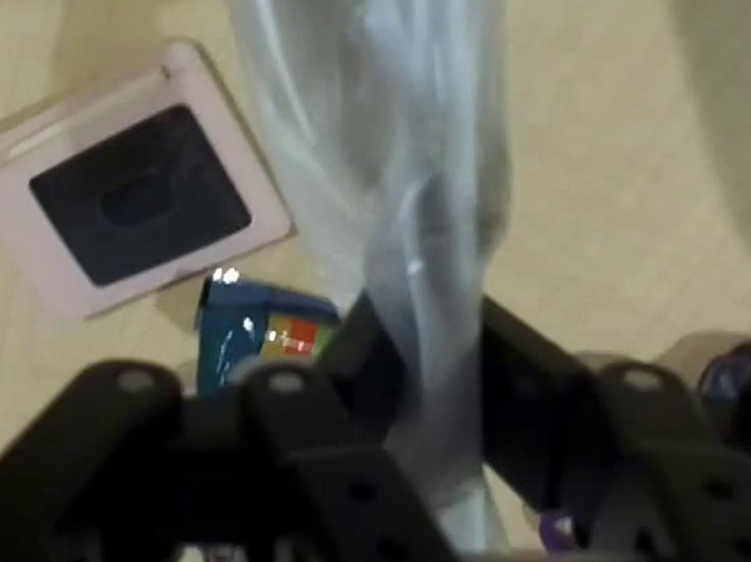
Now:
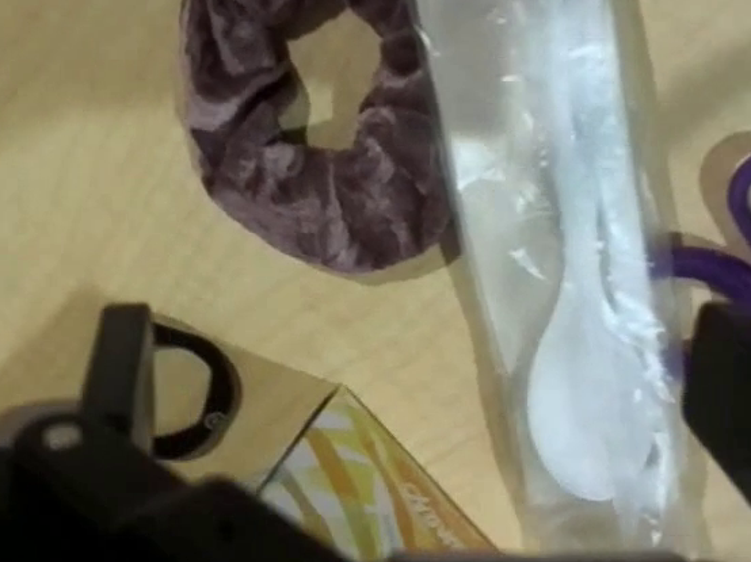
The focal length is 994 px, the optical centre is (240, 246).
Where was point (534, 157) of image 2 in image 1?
hidden
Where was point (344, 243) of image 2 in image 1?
out of view
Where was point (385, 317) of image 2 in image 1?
out of view
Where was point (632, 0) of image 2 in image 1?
hidden
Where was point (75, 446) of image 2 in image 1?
on the gripper
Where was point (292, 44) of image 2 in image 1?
hidden
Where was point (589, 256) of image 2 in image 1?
out of view
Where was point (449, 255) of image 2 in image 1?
out of view
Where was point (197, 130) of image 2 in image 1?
hidden
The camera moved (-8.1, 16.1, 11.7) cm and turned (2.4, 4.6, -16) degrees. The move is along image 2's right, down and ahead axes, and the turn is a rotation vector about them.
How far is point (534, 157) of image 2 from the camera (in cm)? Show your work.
Same point in image 1: hidden, so can't triangulate
Estimated depth: about 26.0 cm
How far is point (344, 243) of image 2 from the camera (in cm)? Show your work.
Same point in image 1: out of view, so can't triangulate
Estimated depth: about 28.8 cm
